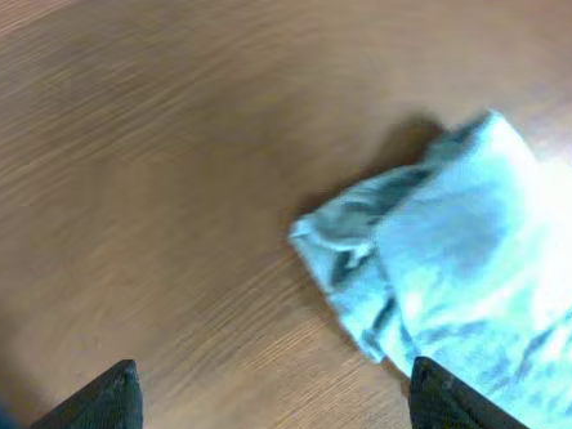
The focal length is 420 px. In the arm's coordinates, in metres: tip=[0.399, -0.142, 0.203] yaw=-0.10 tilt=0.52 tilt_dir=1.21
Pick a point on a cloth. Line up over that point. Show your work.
Cloth: pixel (467, 281)
Where the gripper would land: (235, 291)
Error right in the image ~ 0.162 m
Error up in the image ~ 0.008 m
Image right, in the arm's axes = (cos(yaw), sin(yaw)) = (cos(-0.10), sin(-0.10)) = (0.995, -0.100)
Image up, in the arm's axes = (-sin(yaw), cos(yaw)) = (0.100, 0.995)
Move = error right * image right + error up * image up = 0.162 * (0.995, -0.100) + 0.008 * (0.100, 0.995) = (0.162, -0.008) m
Goal = tip + move = (0.399, -0.142) + (0.162, -0.008) = (0.561, -0.150) m
Distance to move = sqrt(0.162**2 + (-0.008)**2) = 0.162 m
Already lined up (within 0.02 m)? 0.162 >= 0.02, so no
